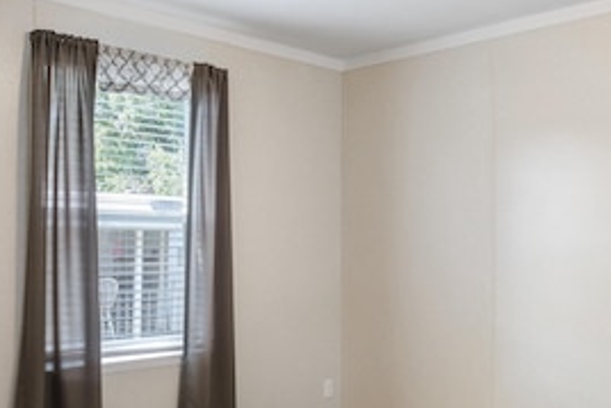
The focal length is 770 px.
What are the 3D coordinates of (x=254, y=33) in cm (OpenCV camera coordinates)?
(-29, -104, 501)

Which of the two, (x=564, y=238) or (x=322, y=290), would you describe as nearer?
(x=564, y=238)

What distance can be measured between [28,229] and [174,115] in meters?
1.11

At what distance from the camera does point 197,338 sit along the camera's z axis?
4.64 metres

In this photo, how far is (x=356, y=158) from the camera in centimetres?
545

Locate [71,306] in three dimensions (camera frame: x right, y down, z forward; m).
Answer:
(-1.15, 0.53, 4.11)

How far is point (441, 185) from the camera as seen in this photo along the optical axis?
4904 millimetres

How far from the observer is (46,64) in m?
4.12

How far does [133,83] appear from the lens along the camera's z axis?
4505mm

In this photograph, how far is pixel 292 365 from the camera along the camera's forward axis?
520 cm

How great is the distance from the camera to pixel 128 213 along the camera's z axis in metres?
4.52

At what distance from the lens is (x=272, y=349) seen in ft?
16.7

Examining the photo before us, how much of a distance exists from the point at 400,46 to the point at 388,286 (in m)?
1.59

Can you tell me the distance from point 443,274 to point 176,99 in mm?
1913

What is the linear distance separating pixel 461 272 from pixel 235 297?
55.8 inches

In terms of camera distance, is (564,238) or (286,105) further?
(286,105)

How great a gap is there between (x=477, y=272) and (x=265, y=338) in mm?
1443

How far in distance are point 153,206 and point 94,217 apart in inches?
19.1

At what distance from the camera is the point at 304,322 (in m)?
5.28

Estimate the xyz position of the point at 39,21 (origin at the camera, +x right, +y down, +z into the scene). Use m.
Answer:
(-1.28, -0.88, 4.20)
